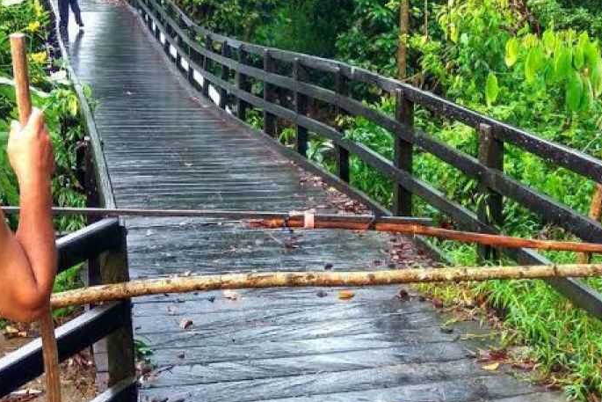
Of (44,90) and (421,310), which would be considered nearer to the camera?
(421,310)

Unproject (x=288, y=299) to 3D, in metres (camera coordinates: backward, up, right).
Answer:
(-6.39, -0.60, -0.07)

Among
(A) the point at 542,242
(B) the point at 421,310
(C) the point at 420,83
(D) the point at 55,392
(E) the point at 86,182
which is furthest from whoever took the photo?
(C) the point at 420,83

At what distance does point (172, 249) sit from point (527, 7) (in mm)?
9640

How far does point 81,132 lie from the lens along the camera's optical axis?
977 cm

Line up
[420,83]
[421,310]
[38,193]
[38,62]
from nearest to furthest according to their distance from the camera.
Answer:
[38,193]
[421,310]
[38,62]
[420,83]

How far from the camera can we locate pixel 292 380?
5.09 m

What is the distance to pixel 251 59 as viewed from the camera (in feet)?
54.4

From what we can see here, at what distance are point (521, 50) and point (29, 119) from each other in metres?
7.03

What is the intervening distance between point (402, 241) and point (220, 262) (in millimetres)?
1322

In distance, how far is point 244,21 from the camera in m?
17.6

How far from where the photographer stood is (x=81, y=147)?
30.1 feet

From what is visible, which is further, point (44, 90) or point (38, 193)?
point (44, 90)

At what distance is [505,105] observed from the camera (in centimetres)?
1058

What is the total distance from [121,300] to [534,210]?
8.81ft

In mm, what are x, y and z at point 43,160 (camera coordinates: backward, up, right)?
(-2100, 81, -515)

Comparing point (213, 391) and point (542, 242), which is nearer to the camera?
point (542, 242)

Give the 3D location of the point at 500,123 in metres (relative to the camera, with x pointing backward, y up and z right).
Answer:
(-6.17, 0.45, 1.16)

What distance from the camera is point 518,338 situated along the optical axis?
5475 mm

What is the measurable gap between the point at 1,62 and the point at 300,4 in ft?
26.9

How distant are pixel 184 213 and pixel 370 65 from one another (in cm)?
1221

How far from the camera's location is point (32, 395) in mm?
6158

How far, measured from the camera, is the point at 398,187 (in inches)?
305
